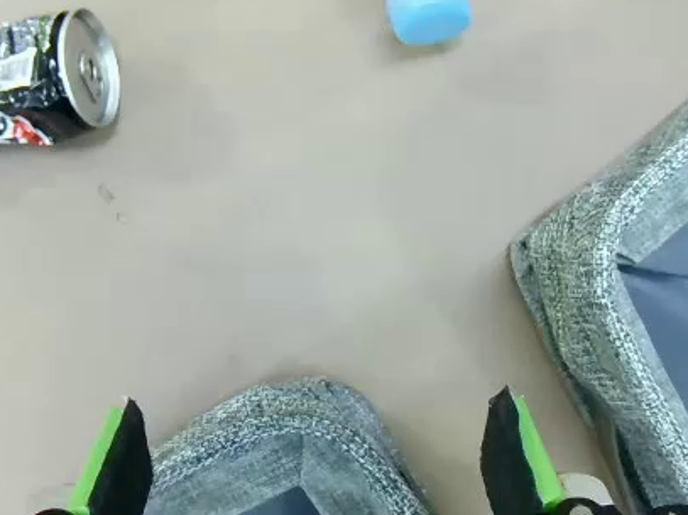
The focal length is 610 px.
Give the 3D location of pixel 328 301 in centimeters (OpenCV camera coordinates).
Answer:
(-0.6, 1.7, 24.2)

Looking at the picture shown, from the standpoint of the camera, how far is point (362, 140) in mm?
248

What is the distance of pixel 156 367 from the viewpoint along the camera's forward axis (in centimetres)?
24.4

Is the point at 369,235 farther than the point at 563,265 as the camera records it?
Yes

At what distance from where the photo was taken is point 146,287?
247 mm

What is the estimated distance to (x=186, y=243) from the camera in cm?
24.8

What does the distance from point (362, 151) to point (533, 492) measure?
0.17 m

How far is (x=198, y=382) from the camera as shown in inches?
9.52

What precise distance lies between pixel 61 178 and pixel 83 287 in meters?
0.05

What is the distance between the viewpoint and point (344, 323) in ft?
0.79

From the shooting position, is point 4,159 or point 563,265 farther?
point 4,159

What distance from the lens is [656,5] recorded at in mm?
246

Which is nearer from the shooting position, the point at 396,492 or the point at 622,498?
the point at 396,492

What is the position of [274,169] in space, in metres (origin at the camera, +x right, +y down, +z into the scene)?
(-0.028, -0.036, 0.249)

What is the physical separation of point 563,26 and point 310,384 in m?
0.19

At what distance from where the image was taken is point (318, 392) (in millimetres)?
226

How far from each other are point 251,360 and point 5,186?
0.470ft

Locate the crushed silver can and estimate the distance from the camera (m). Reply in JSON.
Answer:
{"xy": [4, 90], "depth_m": 0.213}
